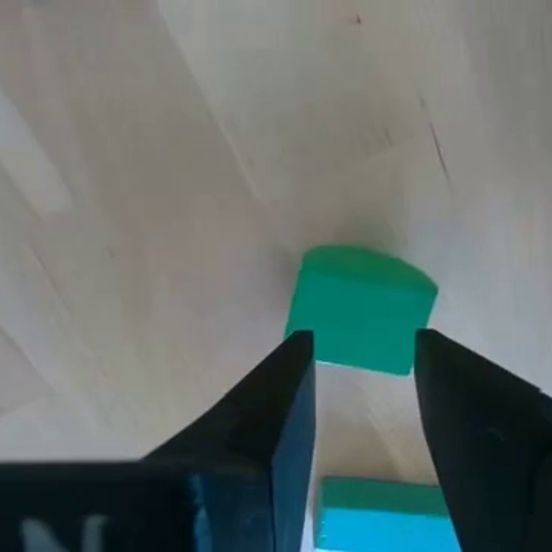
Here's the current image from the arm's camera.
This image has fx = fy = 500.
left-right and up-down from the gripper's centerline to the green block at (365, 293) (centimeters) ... 0.3 right, then 0.2 up
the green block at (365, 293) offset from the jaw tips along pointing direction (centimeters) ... 3.1
